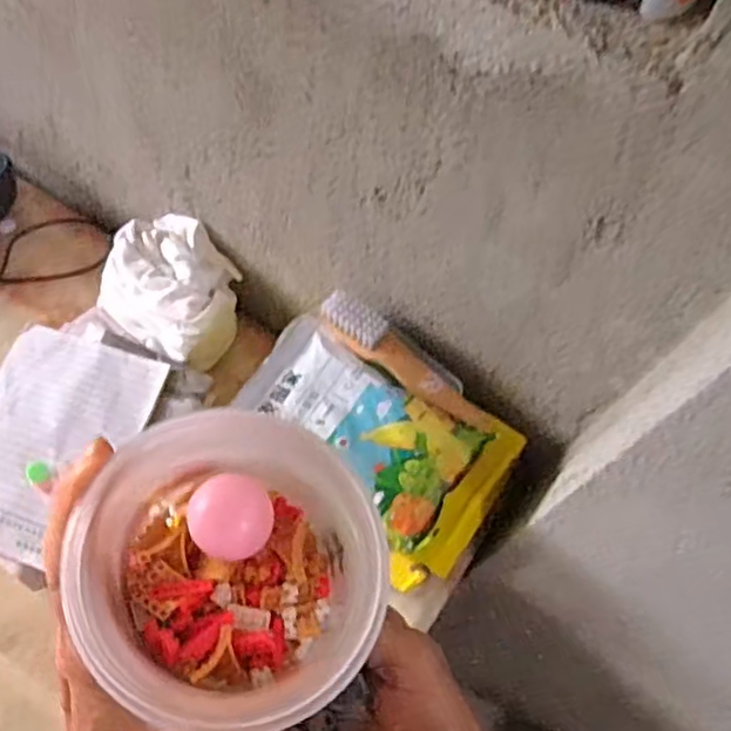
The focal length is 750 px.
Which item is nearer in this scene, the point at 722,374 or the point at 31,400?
the point at 722,374

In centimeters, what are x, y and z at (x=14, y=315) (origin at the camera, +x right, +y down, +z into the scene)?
(-43.4, -6.2, 87.8)

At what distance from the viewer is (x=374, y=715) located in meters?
0.309

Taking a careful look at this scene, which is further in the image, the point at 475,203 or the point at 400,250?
the point at 400,250

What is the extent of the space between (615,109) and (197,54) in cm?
36.4

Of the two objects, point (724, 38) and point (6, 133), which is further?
point (6, 133)

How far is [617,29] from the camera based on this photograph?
51.6 centimetres

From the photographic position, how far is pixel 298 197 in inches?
29.86

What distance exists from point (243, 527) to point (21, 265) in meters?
0.783

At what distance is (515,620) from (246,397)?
59.8 centimetres

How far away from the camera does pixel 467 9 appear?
1.740ft

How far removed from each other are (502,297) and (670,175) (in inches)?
7.38

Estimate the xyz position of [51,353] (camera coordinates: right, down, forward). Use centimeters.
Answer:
(-35.9, -1.3, 81.3)

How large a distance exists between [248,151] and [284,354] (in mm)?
199

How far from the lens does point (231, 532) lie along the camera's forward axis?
0.258 metres

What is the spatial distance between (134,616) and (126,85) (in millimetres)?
658

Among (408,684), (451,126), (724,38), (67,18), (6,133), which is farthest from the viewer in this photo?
(6,133)

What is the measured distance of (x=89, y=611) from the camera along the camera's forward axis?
0.703 ft

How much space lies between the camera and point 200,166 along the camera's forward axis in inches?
31.59

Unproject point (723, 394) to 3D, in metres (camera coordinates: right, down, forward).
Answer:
(0.204, 0.021, 0.482)

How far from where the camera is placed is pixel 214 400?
2.700ft

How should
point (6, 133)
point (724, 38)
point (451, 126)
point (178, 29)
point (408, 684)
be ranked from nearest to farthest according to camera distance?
point (408, 684) → point (724, 38) → point (451, 126) → point (178, 29) → point (6, 133)

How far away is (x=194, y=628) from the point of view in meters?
0.256
